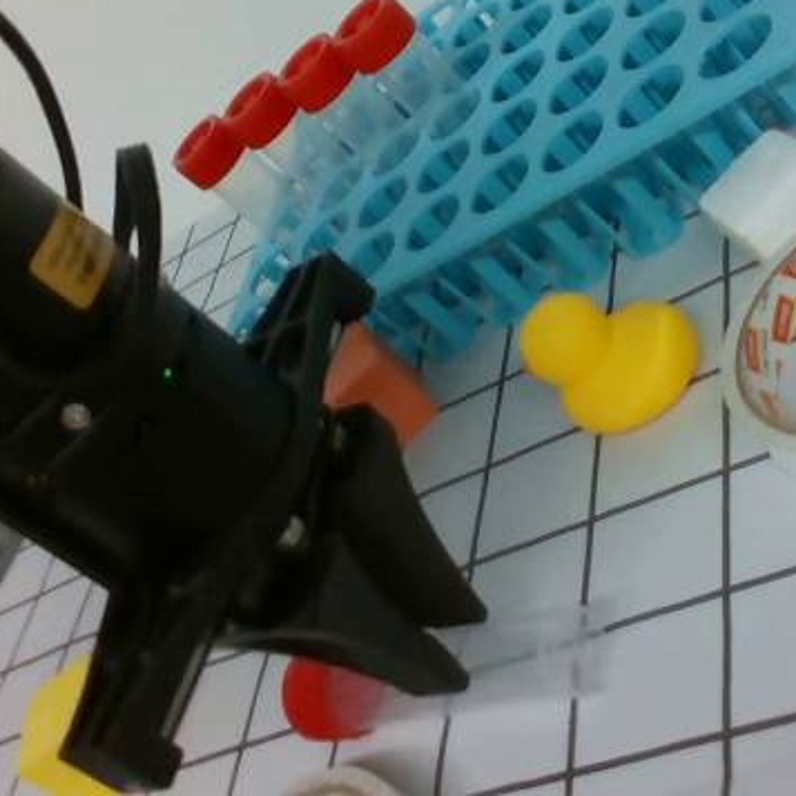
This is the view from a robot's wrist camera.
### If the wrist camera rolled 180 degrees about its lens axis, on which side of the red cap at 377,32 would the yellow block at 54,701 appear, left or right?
Right.

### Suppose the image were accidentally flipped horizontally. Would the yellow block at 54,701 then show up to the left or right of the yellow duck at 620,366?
Right.

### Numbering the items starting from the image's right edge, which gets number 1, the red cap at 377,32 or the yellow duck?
The yellow duck.

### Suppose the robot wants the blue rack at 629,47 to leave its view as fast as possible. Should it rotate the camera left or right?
Left.

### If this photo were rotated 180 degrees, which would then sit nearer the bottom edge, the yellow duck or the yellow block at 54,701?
The yellow duck.

